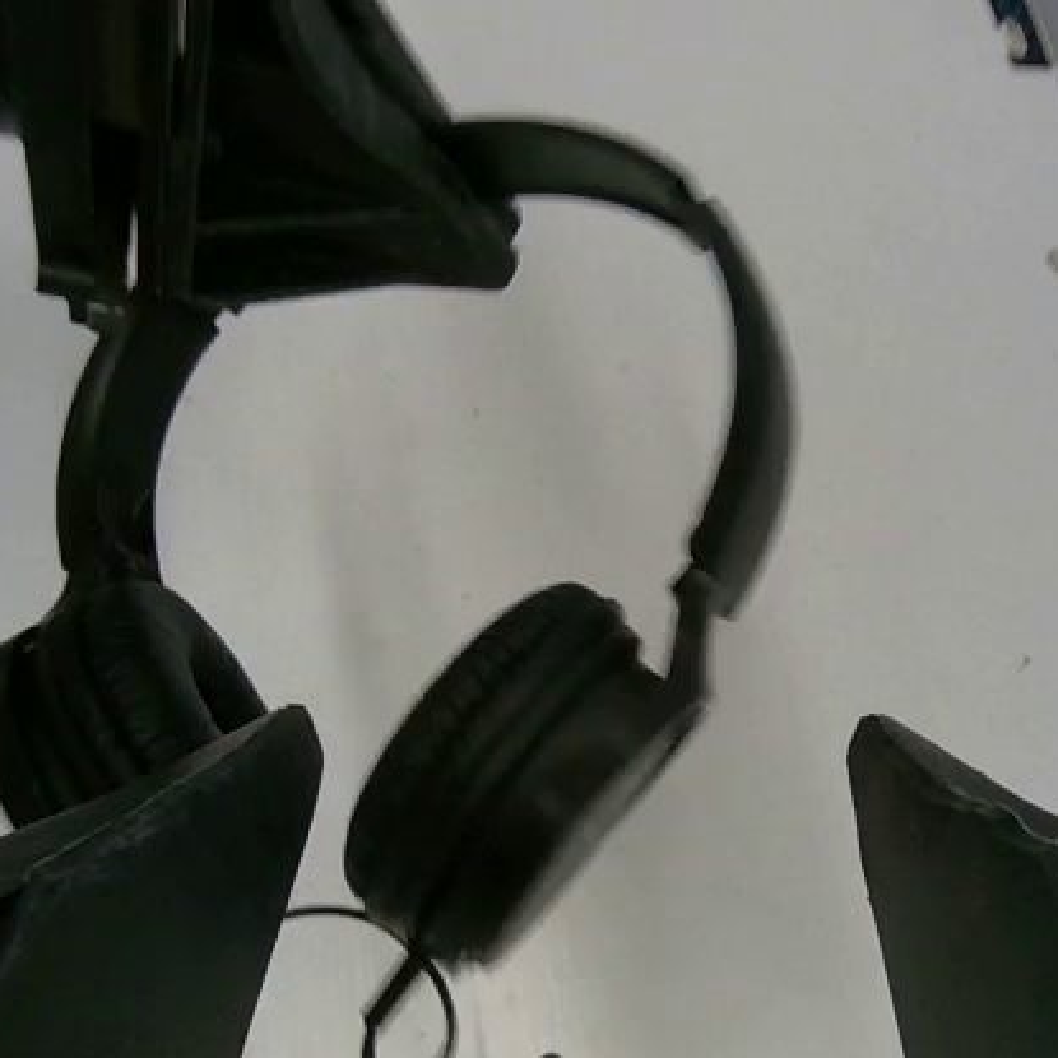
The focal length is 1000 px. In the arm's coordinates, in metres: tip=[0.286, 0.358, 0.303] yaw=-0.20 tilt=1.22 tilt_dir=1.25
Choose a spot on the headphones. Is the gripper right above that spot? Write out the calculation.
Headphones: at (95, 681)
Going straight down, the gripper lands at: (553, 760)
Error right in the image ≈ -0.077 m
Error up in the image ≈ 0.015 m
Image right, in the arm's axes = (cos(yaw), sin(yaw)) = (cos(-0.20), sin(-0.20)) = (0.980, -0.199)
Image up, in the arm's axes = (-sin(yaw), cos(yaw)) = (0.199, 0.980)
Move = error right × image right + error up × image up = -0.077 × (0.980, -0.199) + 0.015 × (0.199, 0.980) = (-0.072, 0.030) m
New position = tip + move = (0.286, 0.358) + (-0.072, 0.030) = (0.214, 0.388) m
Distance to move = √((-0.072)² + 0.030²) = 0.078 m
Lined up (within 0.02 m)? 0.078 ≥ 0.02, so no
